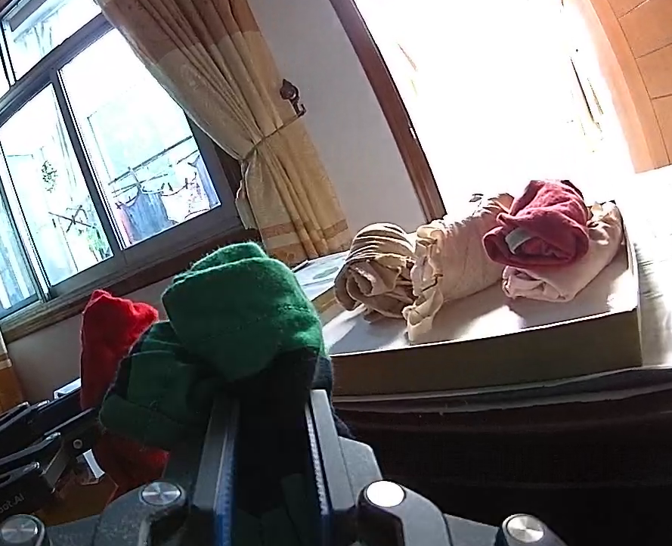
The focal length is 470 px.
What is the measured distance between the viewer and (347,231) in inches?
62.60

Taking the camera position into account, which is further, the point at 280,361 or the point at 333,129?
the point at 333,129

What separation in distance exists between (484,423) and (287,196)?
4.365ft

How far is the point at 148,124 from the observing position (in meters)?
1.74

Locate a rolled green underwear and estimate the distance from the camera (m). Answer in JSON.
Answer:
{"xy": [241, 308], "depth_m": 0.124}

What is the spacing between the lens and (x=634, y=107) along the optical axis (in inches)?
51.85

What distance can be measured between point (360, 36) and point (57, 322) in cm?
181.9

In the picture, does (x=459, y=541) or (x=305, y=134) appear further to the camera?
(x=305, y=134)

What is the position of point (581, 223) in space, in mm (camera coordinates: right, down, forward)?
(184, -37, 314)

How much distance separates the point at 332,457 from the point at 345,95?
1541 millimetres

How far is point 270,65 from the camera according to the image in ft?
4.90

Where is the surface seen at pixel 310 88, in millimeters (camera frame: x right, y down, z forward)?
(-73, -627, 1514)

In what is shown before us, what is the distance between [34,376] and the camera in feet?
6.75

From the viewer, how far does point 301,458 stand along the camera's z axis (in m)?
0.11

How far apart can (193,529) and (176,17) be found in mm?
1722

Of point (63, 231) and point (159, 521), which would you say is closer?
point (159, 521)

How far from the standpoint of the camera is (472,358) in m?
0.25

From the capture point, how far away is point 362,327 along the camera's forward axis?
45.2 centimetres

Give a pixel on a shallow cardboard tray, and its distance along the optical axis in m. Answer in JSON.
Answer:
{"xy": [487, 349], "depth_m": 0.242}
